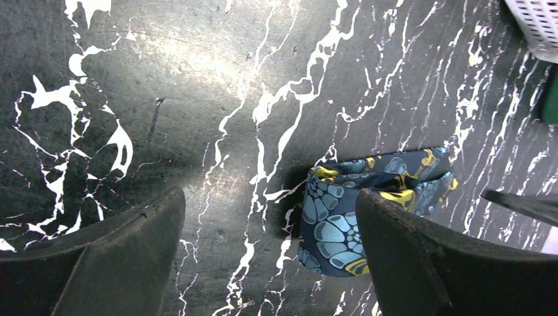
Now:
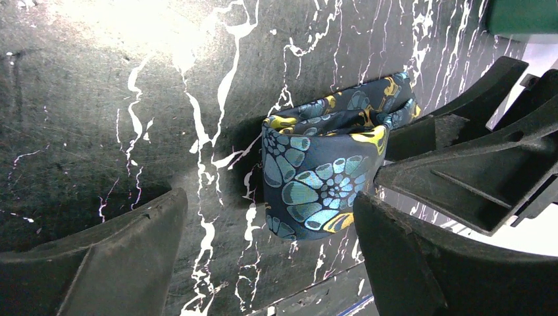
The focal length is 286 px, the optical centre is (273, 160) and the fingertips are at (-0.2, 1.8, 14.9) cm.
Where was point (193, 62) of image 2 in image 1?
[267, 117]
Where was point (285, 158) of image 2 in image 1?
[322, 201]
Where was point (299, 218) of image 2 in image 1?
[325, 254]
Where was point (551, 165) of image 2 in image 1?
out of view
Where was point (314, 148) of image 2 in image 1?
[346, 197]
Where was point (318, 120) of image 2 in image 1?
[356, 176]
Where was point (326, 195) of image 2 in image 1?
[352, 239]
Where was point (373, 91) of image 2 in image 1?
[411, 159]
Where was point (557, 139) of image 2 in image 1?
out of view
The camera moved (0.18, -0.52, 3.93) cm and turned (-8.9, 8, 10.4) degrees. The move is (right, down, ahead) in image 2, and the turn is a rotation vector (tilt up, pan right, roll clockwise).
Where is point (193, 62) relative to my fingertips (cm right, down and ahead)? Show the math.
Same point in image 1: (267, 117)
Lens distortion: small
Corrected for the turn = (267, 117) rotated by (8.9, -8, -10.4) degrees = (214, 75)
Shift in x = 214 − 193 = 21 px
Pixels from centre = 214 − 273 = -59 px
Depth = (focal length × move right − pixels from centre × move ahead) ÷ shift = (286 × 0.18 − (-59) × 3.93) ÷ 21 = (51.48 − (-231.87)) ÷ 21 = 283.35 ÷ 21 = 13.5 cm
Right of the camera = (x − centre x) × depth ÷ focal length = (193 − 273) × 13.5 ÷ 286 = -3.8 cm
Down from the camera = (y − centre y) × depth ÷ focal length = (62 − 160) × 13.5 ÷ 286 = -4.6 cm
From the fingertips = (right, down, depth) − fingertips = (-3.8, -4.6, 13.5) − (-0.2, 1.8, 14.9) = (-3.6, -6.4, -1.4) cm
Between the fingers? no
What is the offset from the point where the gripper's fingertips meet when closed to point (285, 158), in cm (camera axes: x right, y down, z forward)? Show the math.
Same point in image 1: (322, 201)
Lens distortion: small
Corrected for the turn = (322, 201) rotated by (8.9, -8, -10.4) degrees = (284, 150)
Shift in y = 150 − 158 = -8 px, too small to triangulate
Depth ≈ 15.0 cm
Right of the camera = (x − centre x) × depth ÷ focal length = (285 − 273) × 15.0 ÷ 286 = 0.6 cm
Down from the camera = (y − centre y) × depth ÷ focal length = (158 − 160) × 15.0 ÷ 286 = -0.1 cm
From the fingertips = (right, down, depth) − fingertips = (0.6, -0.1, 15.0) − (-0.2, 1.8, 14.9) = (0.8, -1.9, 0.1) cm
Between the fingers? maybe
